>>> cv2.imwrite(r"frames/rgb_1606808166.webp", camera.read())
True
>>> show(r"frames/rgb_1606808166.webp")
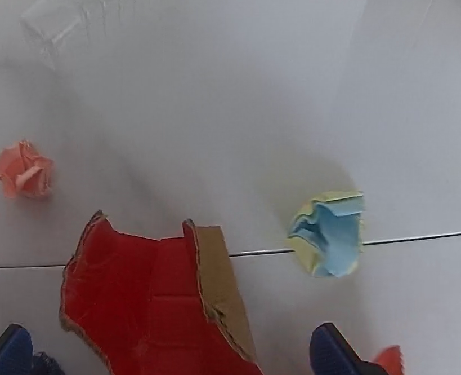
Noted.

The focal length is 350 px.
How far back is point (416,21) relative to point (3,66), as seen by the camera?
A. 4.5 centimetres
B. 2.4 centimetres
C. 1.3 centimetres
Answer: A.
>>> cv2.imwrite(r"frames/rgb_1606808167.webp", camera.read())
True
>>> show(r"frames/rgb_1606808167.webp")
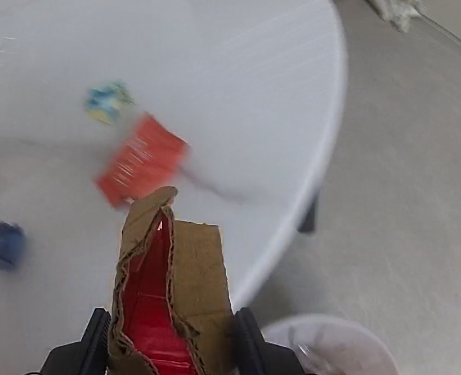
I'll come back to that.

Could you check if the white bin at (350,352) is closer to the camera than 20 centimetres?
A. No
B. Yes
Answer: A.
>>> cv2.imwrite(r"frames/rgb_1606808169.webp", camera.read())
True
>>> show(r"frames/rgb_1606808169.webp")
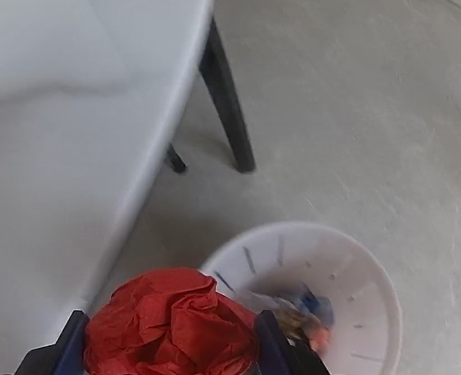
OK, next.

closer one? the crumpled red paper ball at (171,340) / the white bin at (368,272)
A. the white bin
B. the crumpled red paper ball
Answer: B.
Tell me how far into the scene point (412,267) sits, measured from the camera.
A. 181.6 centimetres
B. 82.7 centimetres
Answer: B.
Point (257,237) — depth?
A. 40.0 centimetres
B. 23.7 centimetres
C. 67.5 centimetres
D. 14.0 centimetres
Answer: A.
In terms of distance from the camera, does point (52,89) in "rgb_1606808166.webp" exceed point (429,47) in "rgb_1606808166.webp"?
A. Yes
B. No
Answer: B.
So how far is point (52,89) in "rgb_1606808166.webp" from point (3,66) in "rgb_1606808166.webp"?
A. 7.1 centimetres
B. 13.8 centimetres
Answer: A.
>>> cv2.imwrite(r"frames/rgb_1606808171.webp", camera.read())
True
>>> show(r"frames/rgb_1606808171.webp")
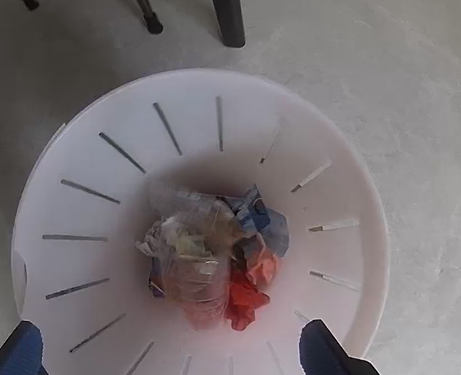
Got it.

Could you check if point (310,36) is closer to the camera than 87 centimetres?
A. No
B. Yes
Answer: B.
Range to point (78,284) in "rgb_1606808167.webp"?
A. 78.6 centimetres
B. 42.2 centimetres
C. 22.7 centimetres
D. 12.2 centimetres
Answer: C.
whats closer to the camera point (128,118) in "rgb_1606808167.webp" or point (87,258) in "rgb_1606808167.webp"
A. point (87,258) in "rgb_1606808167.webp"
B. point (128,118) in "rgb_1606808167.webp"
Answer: A.
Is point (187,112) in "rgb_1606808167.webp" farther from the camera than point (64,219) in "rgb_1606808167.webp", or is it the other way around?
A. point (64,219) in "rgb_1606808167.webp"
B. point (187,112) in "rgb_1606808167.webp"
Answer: B.
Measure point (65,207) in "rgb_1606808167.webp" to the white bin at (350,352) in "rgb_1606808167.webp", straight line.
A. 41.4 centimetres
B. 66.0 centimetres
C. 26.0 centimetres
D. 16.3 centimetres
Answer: A.
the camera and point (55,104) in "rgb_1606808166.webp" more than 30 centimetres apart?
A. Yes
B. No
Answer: B.
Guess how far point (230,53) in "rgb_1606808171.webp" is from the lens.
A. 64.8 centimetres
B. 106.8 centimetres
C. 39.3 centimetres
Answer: A.
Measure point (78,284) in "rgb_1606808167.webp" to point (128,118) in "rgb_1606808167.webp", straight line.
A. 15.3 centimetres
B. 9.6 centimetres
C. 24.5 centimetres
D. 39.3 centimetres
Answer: A.
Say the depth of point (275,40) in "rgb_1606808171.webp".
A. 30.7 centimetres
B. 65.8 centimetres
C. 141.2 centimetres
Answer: B.
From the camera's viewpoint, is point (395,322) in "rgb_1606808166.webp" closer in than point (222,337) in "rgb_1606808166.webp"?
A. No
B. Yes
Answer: A.
